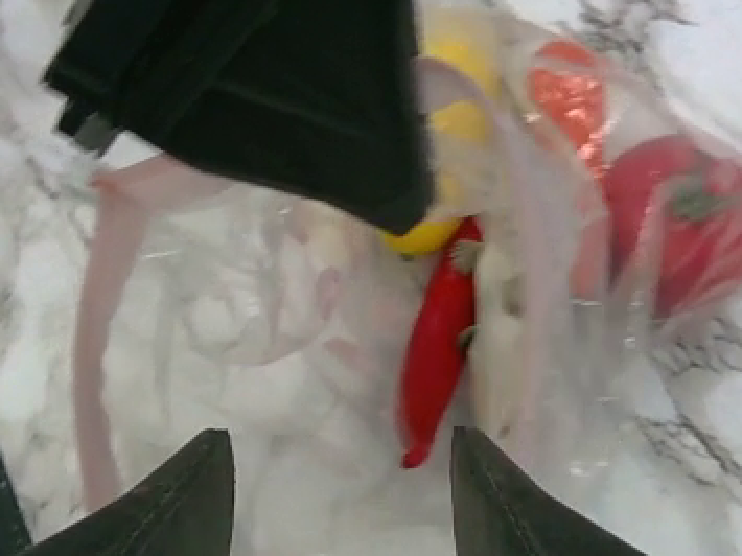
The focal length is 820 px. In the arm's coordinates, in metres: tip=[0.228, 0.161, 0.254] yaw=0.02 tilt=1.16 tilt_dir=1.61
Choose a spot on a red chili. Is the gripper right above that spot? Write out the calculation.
Red chili: at (435, 356)
Where the gripper would land: (379, 528)
Error right in the image ≈ 0.026 m
Error up in the image ≈ 0.070 m
Image right, in the arm's axes = (cos(yaw), sin(yaw)) = (cos(0.02), sin(0.02)) = (1.000, 0.020)
Image up, in the arm's axes = (-sin(yaw), cos(yaw)) = (-0.020, 1.000)
Move = error right · image right + error up · image up = 0.026 · (1.000, 0.020) + 0.070 · (-0.020, 1.000) = (0.025, 0.071) m
Target = tip + move = (0.228, 0.161) + (0.025, 0.071) = (0.253, 0.232) m
Length of the move = √(0.025² + 0.071²) = 0.075 m
Lined up (within 0.02 m)? 0.075 ≥ 0.02, so no
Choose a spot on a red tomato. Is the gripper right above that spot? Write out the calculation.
Red tomato: at (709, 228)
Where the gripper would land: (379, 528)
Error right in the image ≈ 0.140 m
Error up in the image ≈ 0.115 m
Image right, in the arm's axes = (cos(yaw), sin(yaw)) = (cos(0.02), sin(0.02)) = (1.000, 0.020)
Image up, in the arm's axes = (-sin(yaw), cos(yaw)) = (-0.020, 1.000)
Move = error right · image right + error up · image up = 0.140 · (1.000, 0.020) + 0.115 · (-0.020, 1.000) = (0.138, 0.118) m
Target = tip + move = (0.228, 0.161) + (0.138, 0.118) = (0.366, 0.279) m
Length of the move = √(0.138² + 0.118²) = 0.182 m
Lined up (within 0.02 m)? 0.182 ≥ 0.02, so no
